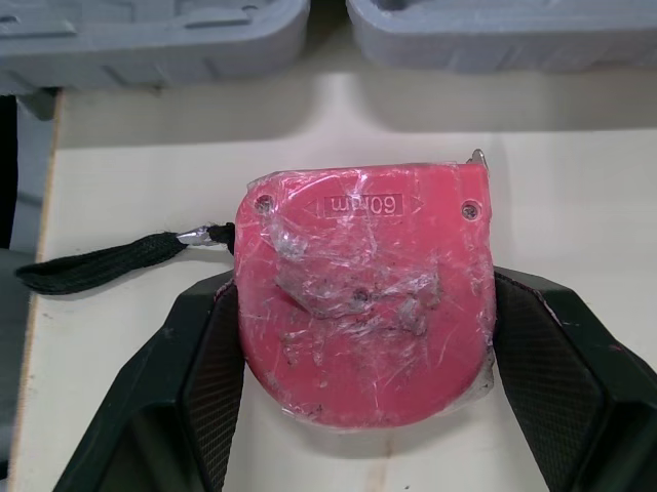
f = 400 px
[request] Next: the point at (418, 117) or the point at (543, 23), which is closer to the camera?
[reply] the point at (543, 23)
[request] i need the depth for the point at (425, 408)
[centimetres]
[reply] roughly 8.0 centimetres
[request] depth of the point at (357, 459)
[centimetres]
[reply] roughly 9.4 centimetres
